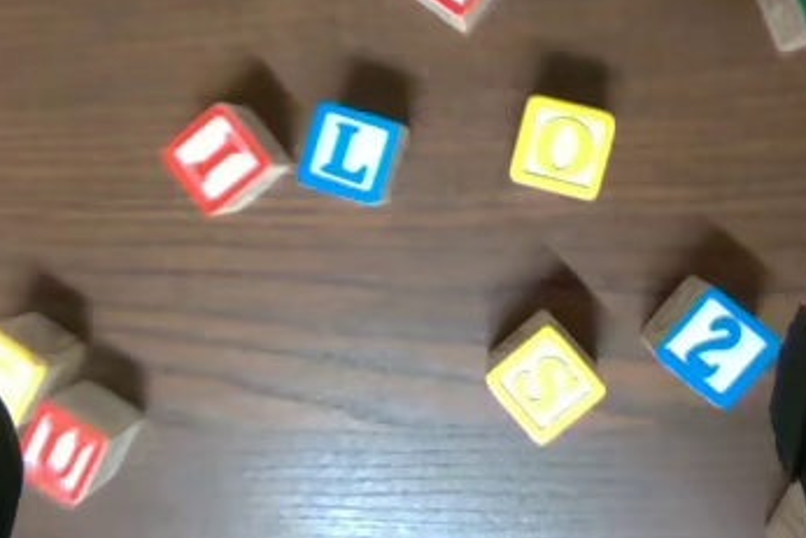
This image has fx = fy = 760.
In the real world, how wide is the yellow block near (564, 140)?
3.0 cm
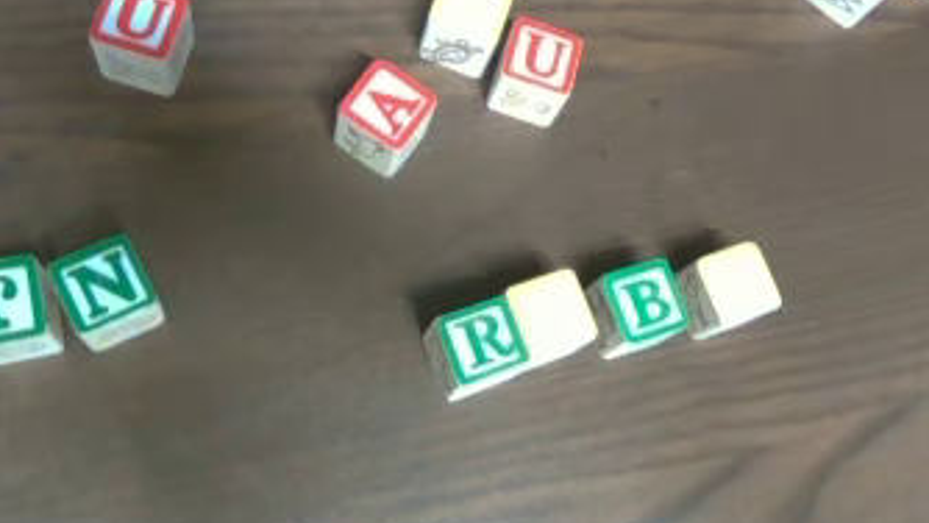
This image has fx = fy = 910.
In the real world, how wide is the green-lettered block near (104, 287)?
3.0 cm
